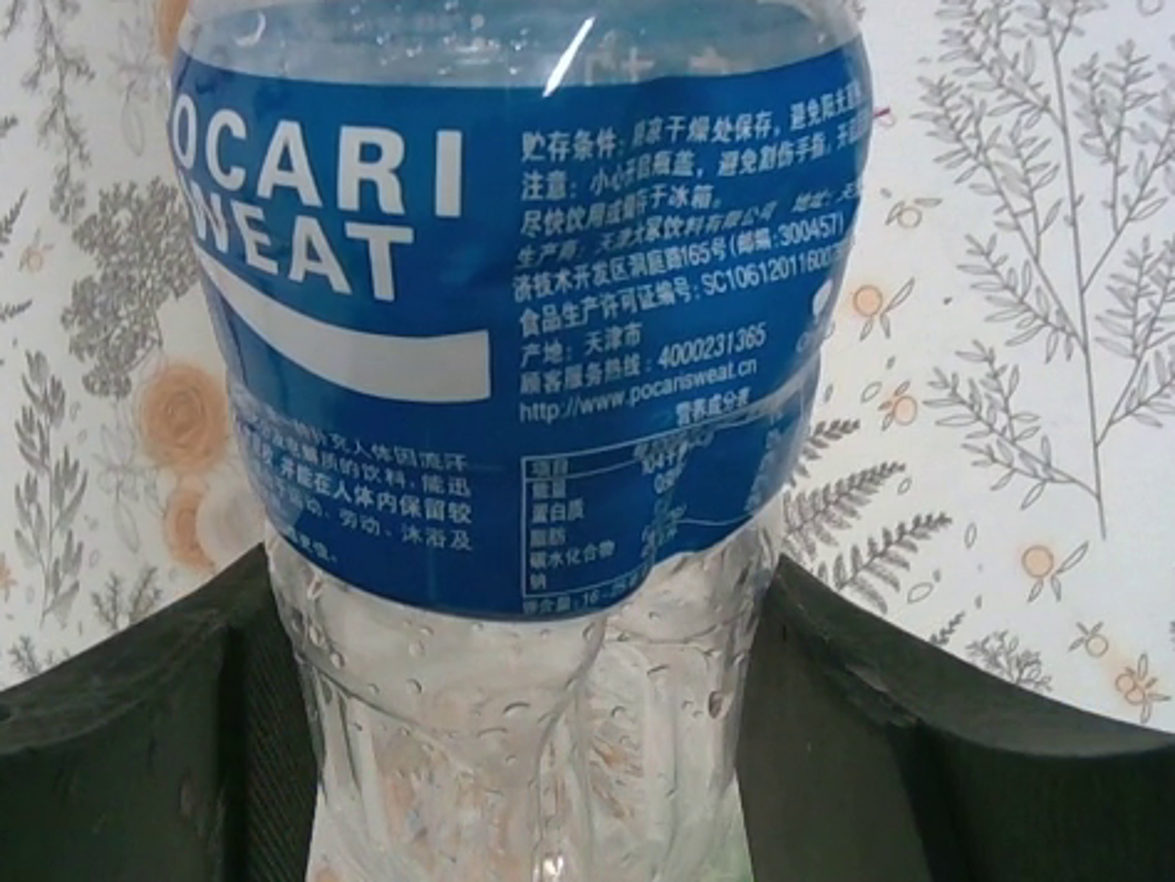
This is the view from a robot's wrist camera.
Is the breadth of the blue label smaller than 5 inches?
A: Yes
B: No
A
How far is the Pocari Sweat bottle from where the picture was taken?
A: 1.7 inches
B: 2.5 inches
B
